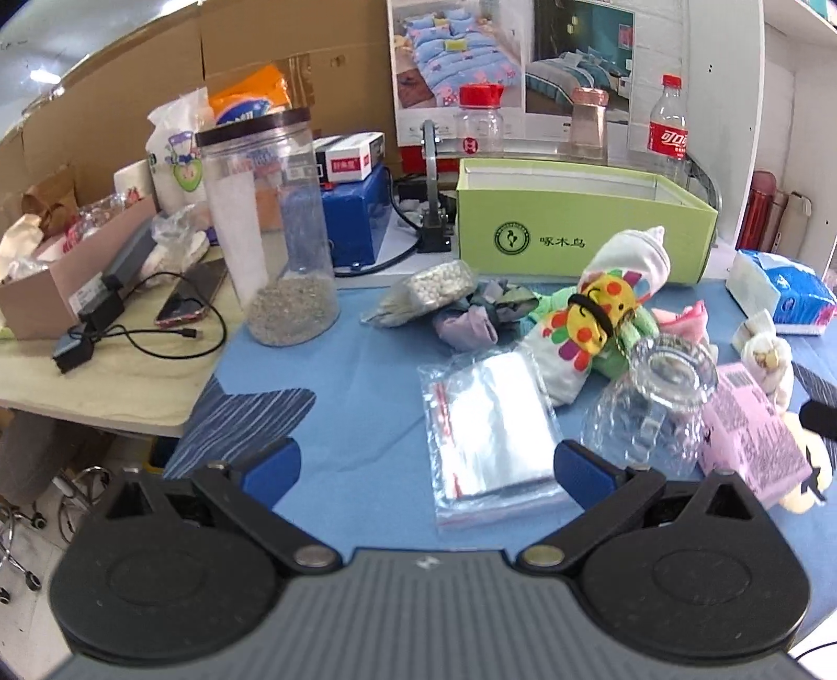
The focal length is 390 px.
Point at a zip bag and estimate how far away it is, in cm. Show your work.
Pixel: (489, 424)
Opposite edges: (427, 442), (558, 426)
Apparent span = √((558 - 427)² + (442 - 426)²) = 132 px
Actual span ≈ 8.4 cm
Depth = focal length × actual span / apparent span = 390 × 8.4 / 132 = 24.8 cm
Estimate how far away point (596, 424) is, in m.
0.208
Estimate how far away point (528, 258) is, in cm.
36.6
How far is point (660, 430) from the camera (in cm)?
17.0
